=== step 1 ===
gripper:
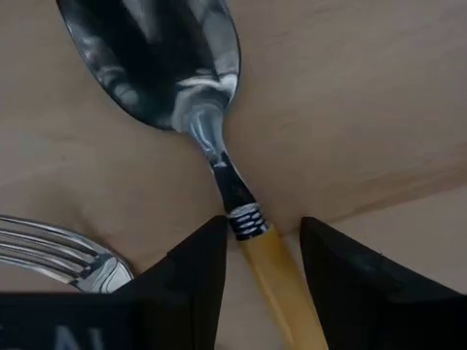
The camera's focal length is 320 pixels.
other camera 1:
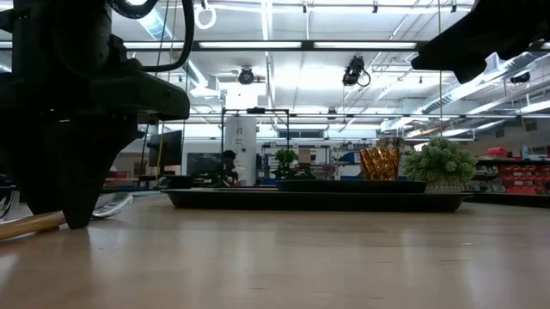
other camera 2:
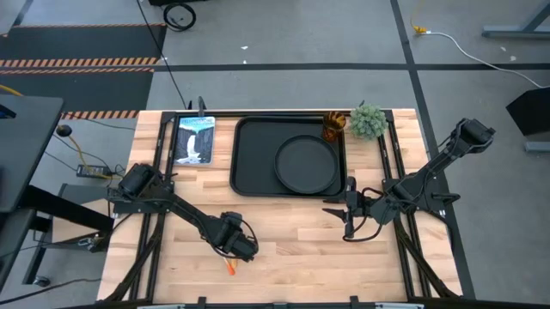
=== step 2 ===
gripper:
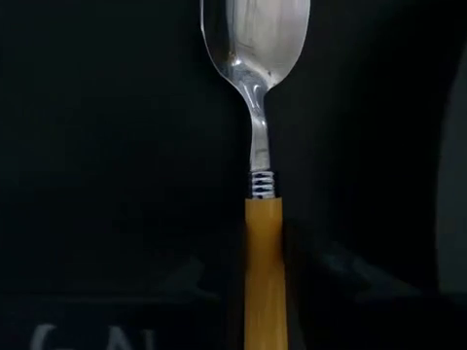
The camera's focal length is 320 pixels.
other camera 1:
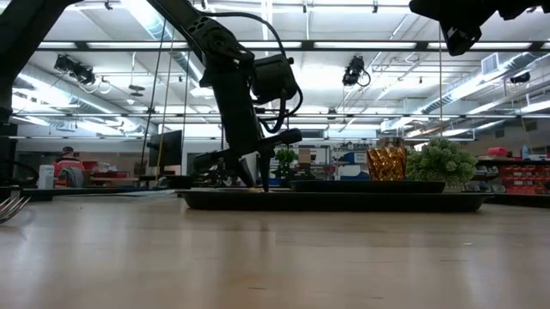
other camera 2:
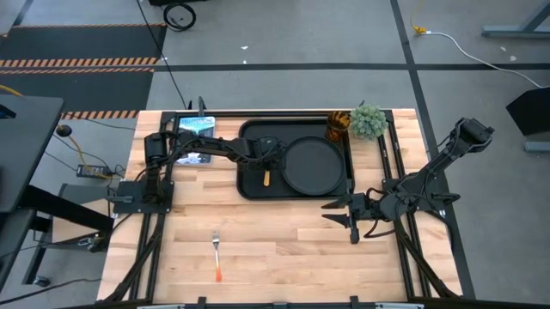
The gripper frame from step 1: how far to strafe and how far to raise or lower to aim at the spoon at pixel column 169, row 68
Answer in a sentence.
The horizontal and vertical correction to target the spoon at pixel column 169, row 68 is 3.0 cm to the left and 5.4 cm up.

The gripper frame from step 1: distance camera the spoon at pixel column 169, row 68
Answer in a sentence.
Measured from the camera, the spoon at pixel column 169, row 68 is 9.1 cm away.

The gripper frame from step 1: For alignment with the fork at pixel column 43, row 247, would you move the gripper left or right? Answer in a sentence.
To bring the tool in line with the fork at pixel column 43, row 247, nudge it left.

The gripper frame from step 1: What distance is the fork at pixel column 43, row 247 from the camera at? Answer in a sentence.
Seen from the camera, the fork at pixel column 43, row 247 lies at a depth of 11.4 cm.

